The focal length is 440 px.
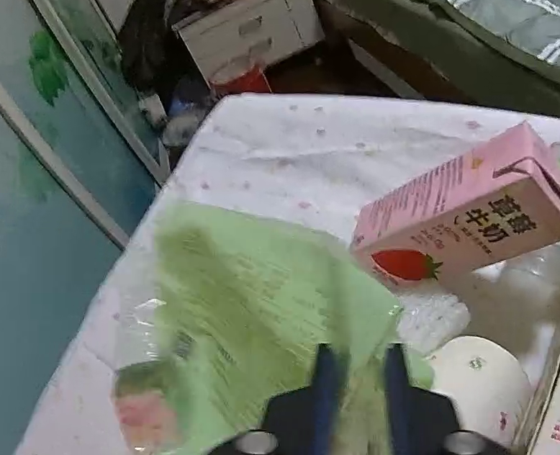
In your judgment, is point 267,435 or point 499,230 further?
point 499,230

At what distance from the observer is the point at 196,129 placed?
193.6 cm

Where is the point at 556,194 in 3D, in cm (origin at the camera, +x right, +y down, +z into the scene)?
(12.2, -1.6, 16.9)

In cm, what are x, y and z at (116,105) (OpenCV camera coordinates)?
(-63.8, -46.5, 157.8)

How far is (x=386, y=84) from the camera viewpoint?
159.2cm

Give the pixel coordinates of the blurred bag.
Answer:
(253,312)

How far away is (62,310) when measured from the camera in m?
0.728

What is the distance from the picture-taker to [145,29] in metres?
1.810

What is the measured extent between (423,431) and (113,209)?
132.9 centimetres

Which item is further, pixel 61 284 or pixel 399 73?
pixel 399 73

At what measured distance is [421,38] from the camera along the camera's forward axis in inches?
42.20

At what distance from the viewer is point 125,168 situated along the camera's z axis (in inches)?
61.06

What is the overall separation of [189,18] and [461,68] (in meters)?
1.246

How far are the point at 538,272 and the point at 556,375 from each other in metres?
0.115

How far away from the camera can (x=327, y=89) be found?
1.823 meters

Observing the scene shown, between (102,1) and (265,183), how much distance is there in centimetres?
207.7

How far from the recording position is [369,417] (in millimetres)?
104

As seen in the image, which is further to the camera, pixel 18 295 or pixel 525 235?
pixel 18 295
